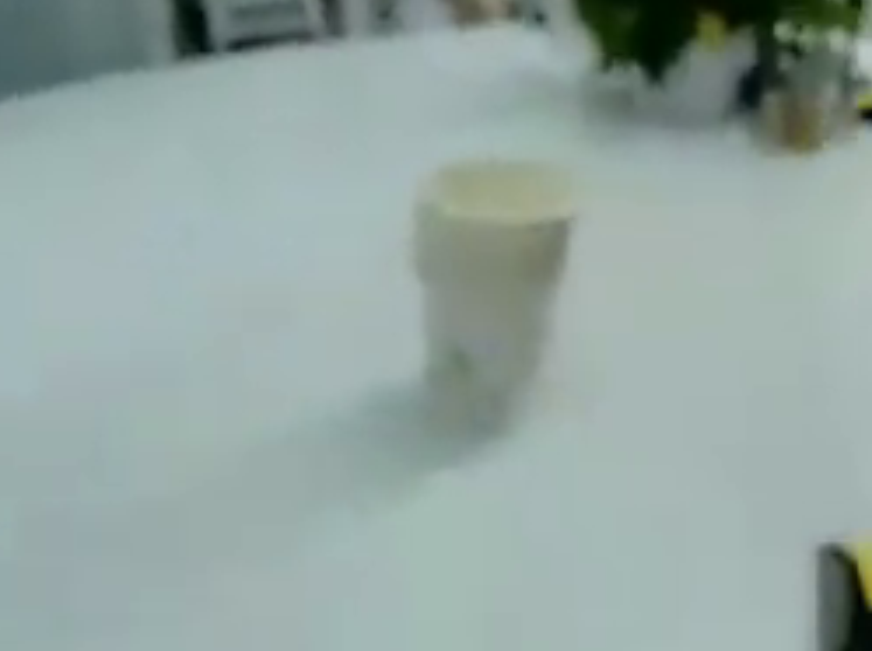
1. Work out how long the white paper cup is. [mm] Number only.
119
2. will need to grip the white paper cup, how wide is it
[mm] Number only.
55
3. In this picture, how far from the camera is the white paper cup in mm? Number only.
295
